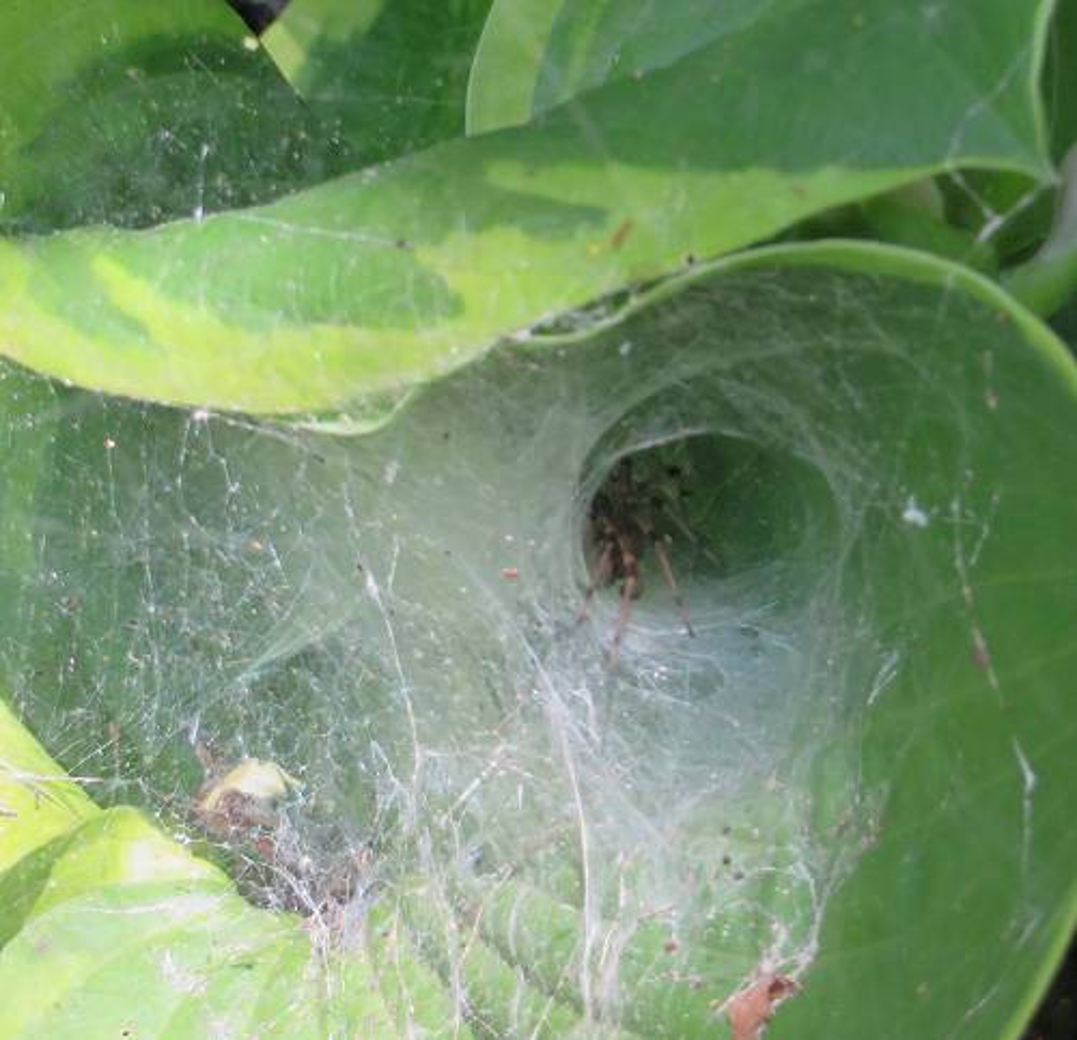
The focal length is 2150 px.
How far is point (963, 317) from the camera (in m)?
0.22
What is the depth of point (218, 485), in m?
0.30
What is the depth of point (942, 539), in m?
0.23
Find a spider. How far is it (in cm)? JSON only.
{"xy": [627, 545], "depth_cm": 29.4}
